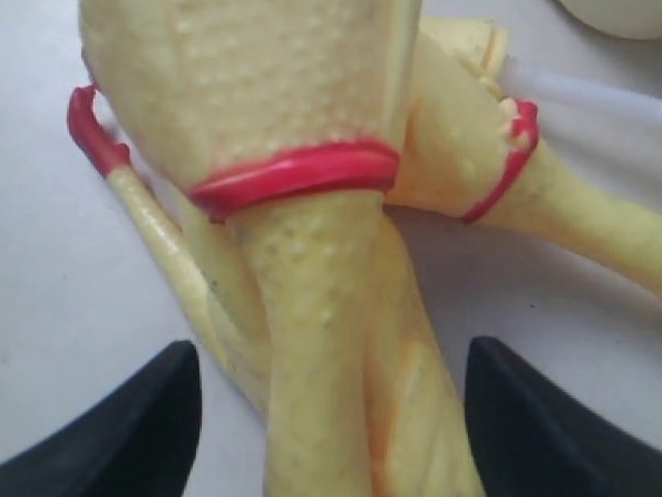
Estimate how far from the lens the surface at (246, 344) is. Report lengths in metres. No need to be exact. Close to 0.16 m.
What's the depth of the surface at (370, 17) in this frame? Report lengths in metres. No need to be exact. Estimated at 0.12 m.
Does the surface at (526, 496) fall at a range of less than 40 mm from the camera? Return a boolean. false
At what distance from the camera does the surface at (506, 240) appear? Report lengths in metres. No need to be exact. It's roughly 0.25 m from the lens.
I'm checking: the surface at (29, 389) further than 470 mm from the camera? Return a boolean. false
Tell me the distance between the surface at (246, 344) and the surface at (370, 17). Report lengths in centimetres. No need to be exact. It's about 10 cm.
